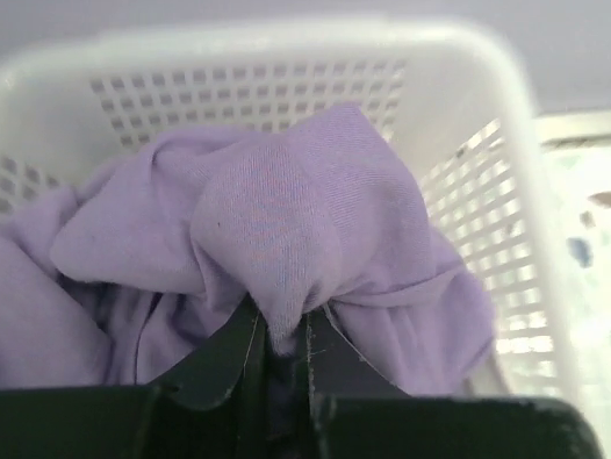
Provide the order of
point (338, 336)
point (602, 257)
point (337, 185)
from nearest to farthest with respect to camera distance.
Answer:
point (338, 336), point (337, 185), point (602, 257)

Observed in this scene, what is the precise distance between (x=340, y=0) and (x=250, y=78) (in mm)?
58

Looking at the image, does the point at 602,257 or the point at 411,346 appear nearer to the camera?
the point at 411,346

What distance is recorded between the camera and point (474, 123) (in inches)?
8.70

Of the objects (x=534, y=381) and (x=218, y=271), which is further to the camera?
(x=534, y=381)

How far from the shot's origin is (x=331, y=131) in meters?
0.13

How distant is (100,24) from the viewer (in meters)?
0.21

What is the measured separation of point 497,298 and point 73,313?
7.11 inches

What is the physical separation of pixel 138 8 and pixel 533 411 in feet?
0.74

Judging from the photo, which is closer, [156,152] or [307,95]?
[156,152]

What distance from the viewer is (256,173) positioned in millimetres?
120

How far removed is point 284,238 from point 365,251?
2.6cm

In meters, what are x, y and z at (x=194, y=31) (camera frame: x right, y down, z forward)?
(-0.052, -0.093, 0.210)

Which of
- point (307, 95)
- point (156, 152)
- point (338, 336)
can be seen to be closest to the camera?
point (338, 336)

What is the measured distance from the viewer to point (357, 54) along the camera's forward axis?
0.721ft

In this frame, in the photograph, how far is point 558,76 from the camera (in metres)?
0.29

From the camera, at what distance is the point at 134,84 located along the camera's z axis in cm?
22.5

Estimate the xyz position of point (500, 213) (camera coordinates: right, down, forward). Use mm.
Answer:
(90, -8, 207)

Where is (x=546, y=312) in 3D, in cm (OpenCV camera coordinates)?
(10.0, 3.4, 18.5)

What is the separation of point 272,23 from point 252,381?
181 millimetres

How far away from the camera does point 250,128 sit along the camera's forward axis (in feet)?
0.87

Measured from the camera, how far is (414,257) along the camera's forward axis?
13.4 cm

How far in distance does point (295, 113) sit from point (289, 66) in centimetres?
3.6
